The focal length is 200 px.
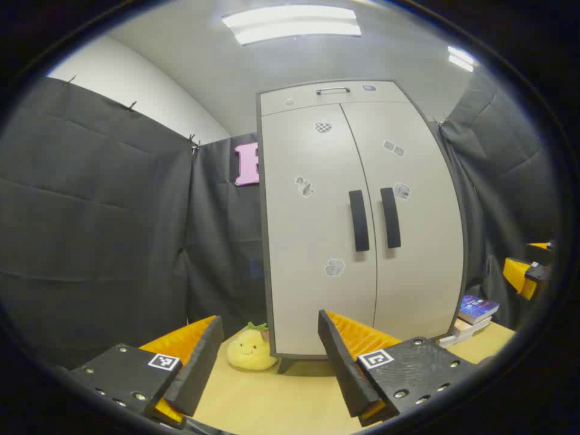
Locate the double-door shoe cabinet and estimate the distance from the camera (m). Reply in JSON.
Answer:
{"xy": [360, 223], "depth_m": 0.475}

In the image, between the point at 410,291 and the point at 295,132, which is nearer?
the point at 410,291

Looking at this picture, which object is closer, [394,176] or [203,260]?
[394,176]

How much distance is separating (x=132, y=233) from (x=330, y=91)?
124.0 centimetres

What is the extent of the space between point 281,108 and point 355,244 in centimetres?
60.5

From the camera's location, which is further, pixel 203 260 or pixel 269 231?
pixel 203 260

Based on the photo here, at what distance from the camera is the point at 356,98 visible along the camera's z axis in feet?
1.818

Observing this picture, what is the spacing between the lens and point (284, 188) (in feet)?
1.851

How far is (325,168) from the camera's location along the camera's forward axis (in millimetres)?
543

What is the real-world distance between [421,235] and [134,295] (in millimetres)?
1287

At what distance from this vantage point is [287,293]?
0.494 metres

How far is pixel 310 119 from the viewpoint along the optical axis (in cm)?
58.8

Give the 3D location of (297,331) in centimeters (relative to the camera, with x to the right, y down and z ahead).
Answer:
(3.1, 36.3, 45.6)

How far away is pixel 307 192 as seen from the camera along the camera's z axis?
544 mm

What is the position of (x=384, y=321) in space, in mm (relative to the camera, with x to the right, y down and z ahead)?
(266, 311, 408)

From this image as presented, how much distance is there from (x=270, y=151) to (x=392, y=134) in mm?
406

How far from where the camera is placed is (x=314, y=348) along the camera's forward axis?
16.89 inches

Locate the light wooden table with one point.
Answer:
[274,405]

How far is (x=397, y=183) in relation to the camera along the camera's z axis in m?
0.474
